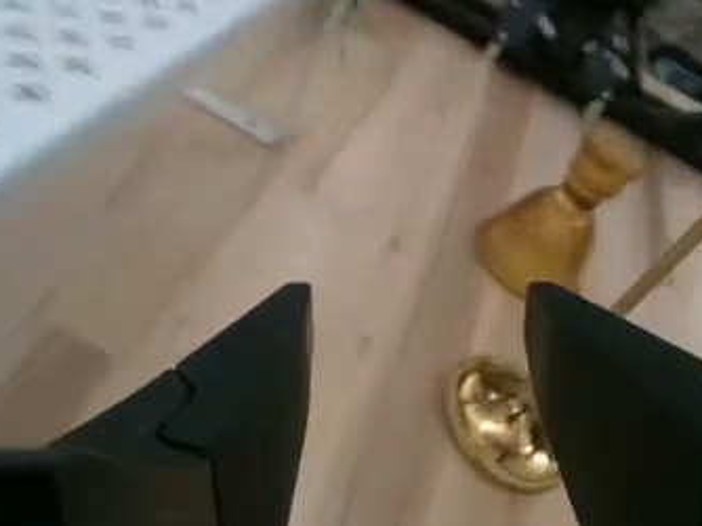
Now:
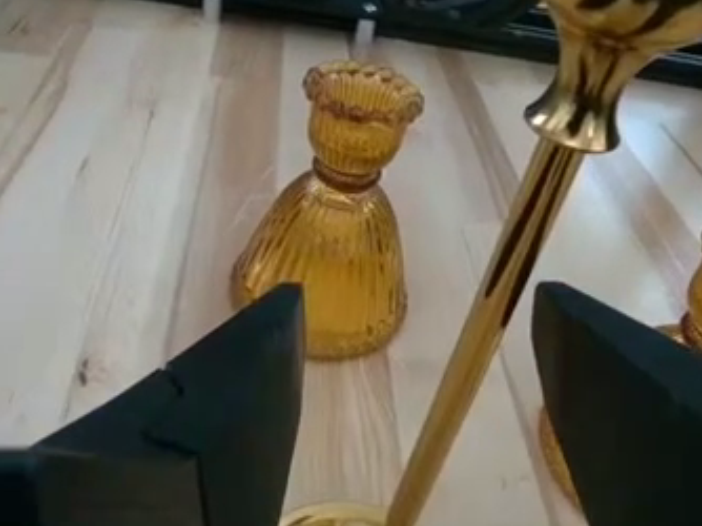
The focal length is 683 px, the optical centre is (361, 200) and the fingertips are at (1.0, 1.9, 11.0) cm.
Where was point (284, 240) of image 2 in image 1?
[521, 220]
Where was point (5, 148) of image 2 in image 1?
[361, 97]
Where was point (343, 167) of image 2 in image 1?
[582, 190]
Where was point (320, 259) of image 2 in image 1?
[537, 241]
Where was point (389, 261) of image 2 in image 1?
[579, 260]
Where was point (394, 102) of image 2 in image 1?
[629, 168]
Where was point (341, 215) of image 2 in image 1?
[563, 219]
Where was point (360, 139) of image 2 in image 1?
[599, 178]
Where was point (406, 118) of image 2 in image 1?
[630, 178]
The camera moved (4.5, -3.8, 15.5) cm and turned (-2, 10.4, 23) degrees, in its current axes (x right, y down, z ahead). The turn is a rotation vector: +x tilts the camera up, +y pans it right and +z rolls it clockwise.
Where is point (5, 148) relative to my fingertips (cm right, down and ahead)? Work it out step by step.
Same point in image 1: (361, 97)
Lens distortion: small
With the camera's turn undone = (361, 97) rotated by (2, -10.4, -23) degrees = (192, 104)
Parallax in x = 192 - 5 = 187 px
Pixels from centre = 192 - 361 = -169 px
Depth = (focal length * move right - pixels from centre * move ahead) / parallax = (683 * 4.5 - (-169) * 15.5) / 187 = (3073.5 - (-2619.5)) / 187 = 5693 / 187 = 30.4 cm
Right of the camera ≈ -16.0 cm
Down from the camera ≈ -2.3 cm
From the fingertips = (right, down, depth) - fingertips = (-16.0, -2.3, 30.4) - (1.0, 1.9, 11.0) = (-17.0, -4.2, 19.4) cm
Would the fingertips close on that exact spot? no
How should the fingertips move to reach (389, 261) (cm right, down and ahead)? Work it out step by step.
Same point in image 1: (579, 260)
Lens distortion: small
With the camera's turn undone = (579, 260) rotated by (2, -10.4, -23) degrees = (453, 172)
Parallax in y = 172 - 261 = -89 px
Pixels from centre = 172 - 200 = -28 px
Depth = (focal length * move down - pixels from centre * move ahead) / parallax = (683 * (-3.8) - (-28) * 15.5) / (-89) = (-2595.4 - (-434)) / (-89) = -2161.4 / (-89) = 24.3 cm
Right of the camera = (x - centre x) * depth / focal length = (389 - 361) * 24.3 / 683 = 1.0 cm
Down from the camera = (y - centre y) * depth / focal length = (261 - 200) * 24.3 / 683 = 2.2 cm
From the fingertips = (right, down, depth) - fingertips = (1.0, 2.2, 24.3) - (1.0, 1.9, 11.0) = (0.0, 0.3, 13.3) cm
Would the fingertips close on that exact spot? no
